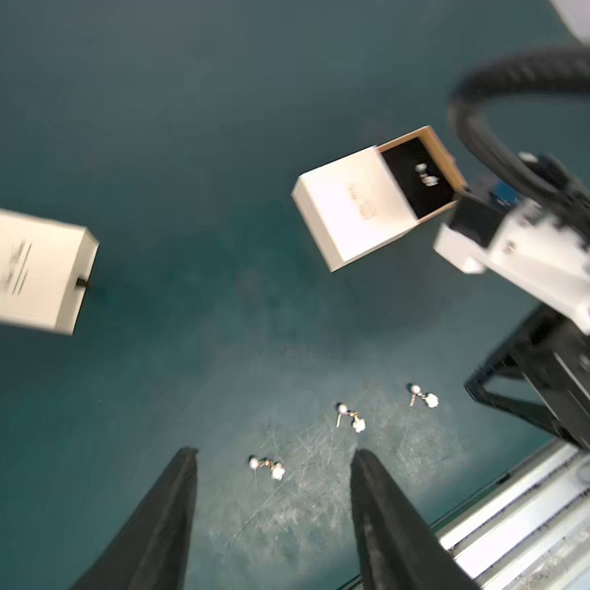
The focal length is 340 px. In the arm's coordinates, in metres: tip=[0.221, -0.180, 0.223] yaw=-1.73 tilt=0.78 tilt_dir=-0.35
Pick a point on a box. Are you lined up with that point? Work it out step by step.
Box: at (28, 256)
Going straight down, the gripper lands at: (230, 416)
Error right in the picture ~ -0.167 m
Error up in the picture ~ 0.118 m
Picture right, in the arm's axes = (cos(yaw), sin(yaw)) = (cos(-1.73), sin(-1.73)) = (-0.159, -0.987)
Picture up, in the arm's axes = (-sin(yaw), cos(yaw)) = (0.987, -0.159)
Move = error right * picture right + error up * picture up = -0.167 * (-0.159, -0.987) + 0.118 * (0.987, -0.159) = (0.143, 0.146) m
Target = tip + move = (0.221, -0.180) + (0.143, 0.146) = (0.364, -0.034) m
Length of the move = sqrt(0.143**2 + 0.146**2) = 0.204 m
Lined up (within 0.02 m)? 0.204 >= 0.02, so no
